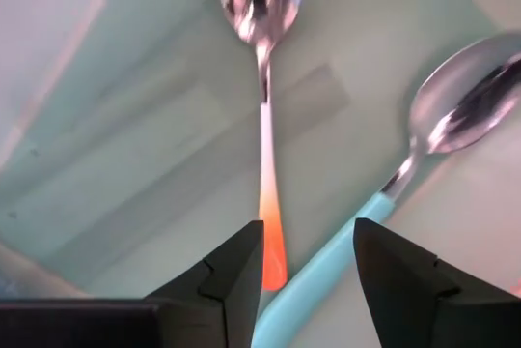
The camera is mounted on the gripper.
Relative to the light-blue-handled metal spoon located at (433, 127), the gripper is on the left.
Compared with the orange-handled metal spoon located at (264, 145), the light-blue-handled metal spoon located at (433, 127) sits to the right in the photo.
